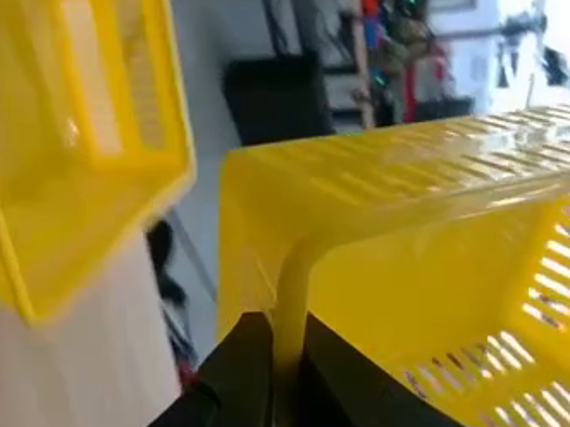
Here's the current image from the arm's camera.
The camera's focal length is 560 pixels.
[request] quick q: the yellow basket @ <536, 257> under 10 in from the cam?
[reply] Yes.
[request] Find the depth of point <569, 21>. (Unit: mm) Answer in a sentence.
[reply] From the lens, point <569, 21> is about 3800 mm away.
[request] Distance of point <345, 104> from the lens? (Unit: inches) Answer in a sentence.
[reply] Point <345, 104> is at a depth of 145.9 in.
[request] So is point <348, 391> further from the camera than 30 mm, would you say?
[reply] Yes.
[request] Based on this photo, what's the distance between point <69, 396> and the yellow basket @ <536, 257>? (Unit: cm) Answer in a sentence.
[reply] The vector from point <69, 396> to the yellow basket @ <536, 257> has a length of 23.3 cm.
